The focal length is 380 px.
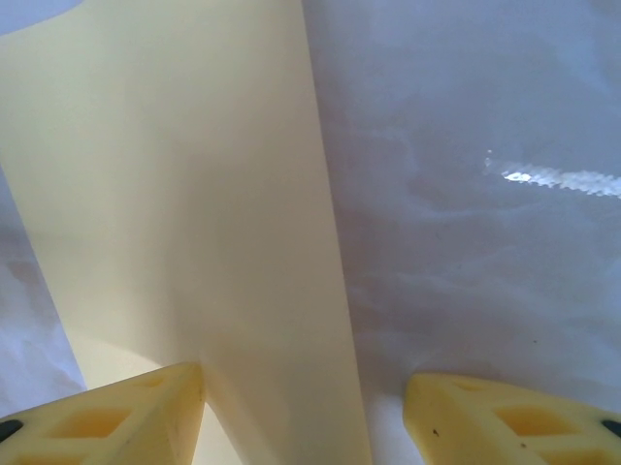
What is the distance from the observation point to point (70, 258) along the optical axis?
0.091 meters

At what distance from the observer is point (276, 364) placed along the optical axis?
0.087 meters

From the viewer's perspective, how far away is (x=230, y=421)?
0.316 ft

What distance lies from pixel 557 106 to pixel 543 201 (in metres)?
0.016

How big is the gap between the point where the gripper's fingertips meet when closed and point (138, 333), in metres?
0.045

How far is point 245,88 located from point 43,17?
4.4cm

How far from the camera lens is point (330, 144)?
0.070 meters

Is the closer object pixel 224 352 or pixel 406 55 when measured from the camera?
pixel 406 55

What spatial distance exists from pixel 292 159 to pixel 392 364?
48 millimetres

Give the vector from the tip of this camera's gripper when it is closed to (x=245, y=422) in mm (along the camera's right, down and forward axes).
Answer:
(-17, 12, 2)

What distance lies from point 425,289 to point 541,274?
0.82 inches

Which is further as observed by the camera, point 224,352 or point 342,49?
point 224,352

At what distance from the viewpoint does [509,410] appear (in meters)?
0.069

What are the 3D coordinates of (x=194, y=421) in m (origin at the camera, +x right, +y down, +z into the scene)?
(-0.027, 0.043, 0.088)

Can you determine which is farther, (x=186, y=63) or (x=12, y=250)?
(x=12, y=250)

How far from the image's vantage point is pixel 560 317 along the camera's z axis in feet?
0.232

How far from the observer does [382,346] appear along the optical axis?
0.080 meters

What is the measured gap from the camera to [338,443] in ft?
0.294

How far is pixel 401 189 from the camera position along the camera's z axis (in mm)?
70

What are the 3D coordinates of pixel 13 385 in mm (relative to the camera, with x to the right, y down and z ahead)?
(-86, 43, 108)

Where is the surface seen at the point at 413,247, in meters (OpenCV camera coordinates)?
(0.020, 0.002, 0.073)

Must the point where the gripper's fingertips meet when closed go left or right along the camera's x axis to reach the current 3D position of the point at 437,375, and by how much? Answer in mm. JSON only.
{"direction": "right", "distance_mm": 26}

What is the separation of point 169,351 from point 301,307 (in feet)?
0.123
